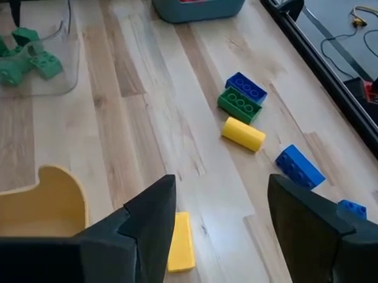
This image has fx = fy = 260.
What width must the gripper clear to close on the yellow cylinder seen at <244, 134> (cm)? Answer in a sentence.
I'd estimate 3.2 centimeters.
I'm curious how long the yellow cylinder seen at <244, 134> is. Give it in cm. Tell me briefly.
Approximately 6.4 centimeters.
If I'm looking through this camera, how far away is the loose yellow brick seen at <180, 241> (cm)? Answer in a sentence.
The loose yellow brick seen at <180, 241> sits about 28.0 centimeters away.
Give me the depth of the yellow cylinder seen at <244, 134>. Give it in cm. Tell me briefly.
Close to 37.0 centimeters.
